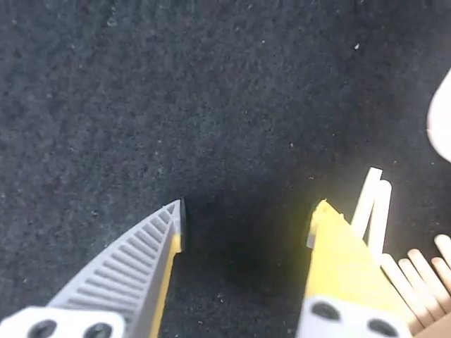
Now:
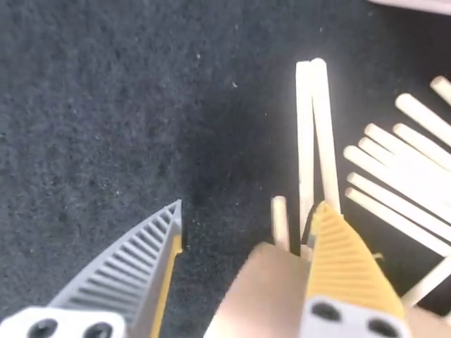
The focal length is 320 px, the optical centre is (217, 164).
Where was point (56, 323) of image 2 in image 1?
on the gripper
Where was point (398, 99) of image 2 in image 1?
[441, 237]
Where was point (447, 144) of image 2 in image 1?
out of view
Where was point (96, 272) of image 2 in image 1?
on the gripper
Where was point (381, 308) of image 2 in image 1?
on the gripper
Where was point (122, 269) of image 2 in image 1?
on the gripper
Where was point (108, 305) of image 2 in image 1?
on the gripper
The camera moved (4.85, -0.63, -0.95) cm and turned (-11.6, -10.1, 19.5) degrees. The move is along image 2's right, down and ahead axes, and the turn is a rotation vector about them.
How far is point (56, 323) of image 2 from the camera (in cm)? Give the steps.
In image 1: it moves with the camera, so can't triangulate
Estimated depth: about 7.0 cm
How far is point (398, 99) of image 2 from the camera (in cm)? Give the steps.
In image 1: (441, 237)
Lens distortion: small
Without the rotation = (441, 237) rotated by (11.6, 10.1, -19.5) degrees = (539, 77)
Shift in x = 539 - 398 = 141 px
Pixels from centre = 539 - 217 = 322 px
Depth = (focal length * move right - pixels from centre * move ahead) / shift = (320 * 4.85 - 322 * (-0.95)) / 141 = (1552 - (-305.9)) / 141 = 1857.9 / 141 = 13.2 cm
